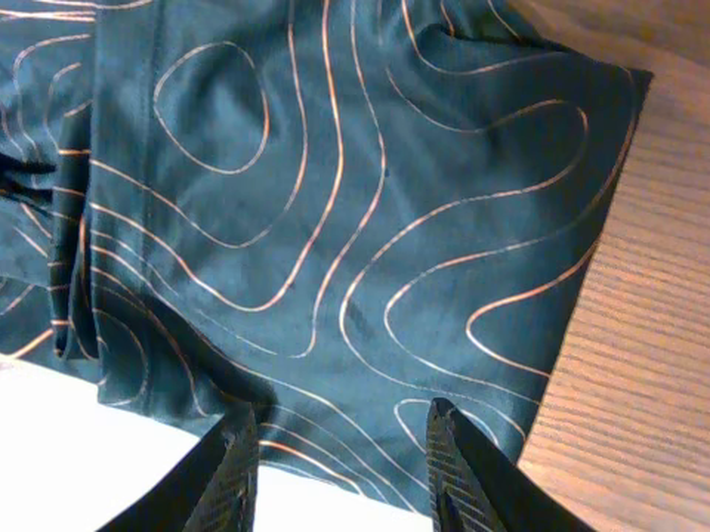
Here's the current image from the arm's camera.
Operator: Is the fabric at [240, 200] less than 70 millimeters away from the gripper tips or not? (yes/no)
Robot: No
